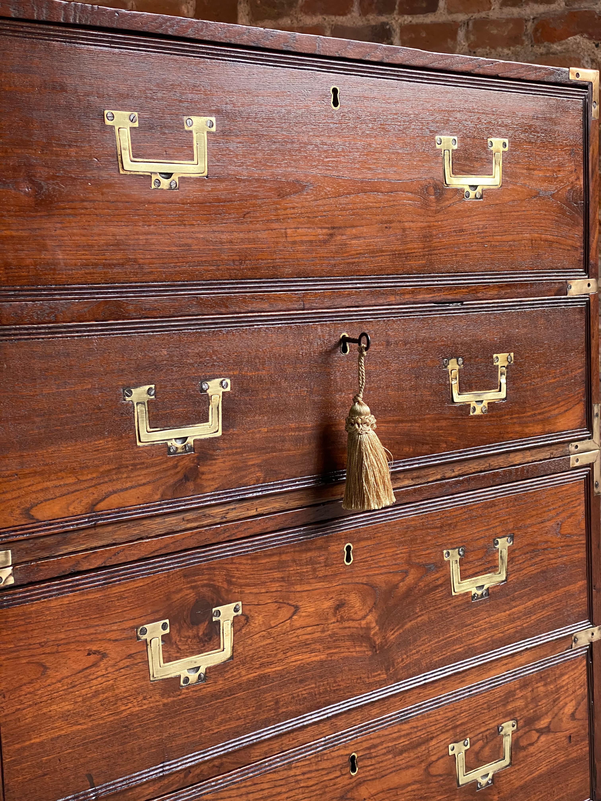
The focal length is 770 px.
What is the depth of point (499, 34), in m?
1.857
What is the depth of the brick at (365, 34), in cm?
186.1
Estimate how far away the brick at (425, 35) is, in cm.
187.1
